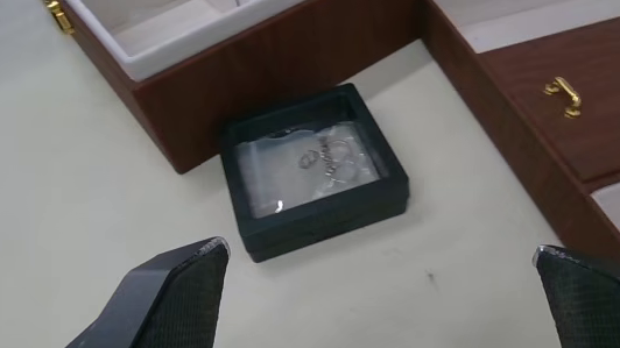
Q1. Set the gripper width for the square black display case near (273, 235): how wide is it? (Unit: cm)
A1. 6.8 cm

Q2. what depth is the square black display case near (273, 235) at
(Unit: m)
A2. 0.171 m

